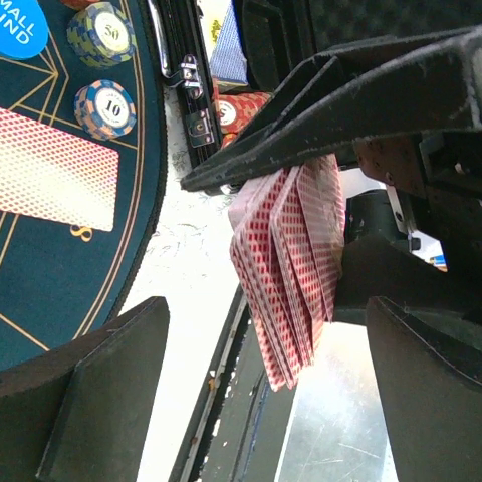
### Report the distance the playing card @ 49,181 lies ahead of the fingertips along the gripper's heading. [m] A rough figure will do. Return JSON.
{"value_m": 0.13}

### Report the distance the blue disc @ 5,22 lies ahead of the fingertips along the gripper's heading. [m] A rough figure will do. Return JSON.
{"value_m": 0.19}

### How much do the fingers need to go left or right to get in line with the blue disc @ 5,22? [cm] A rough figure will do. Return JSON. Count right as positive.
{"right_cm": -17}

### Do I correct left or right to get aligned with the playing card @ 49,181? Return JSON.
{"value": "left"}

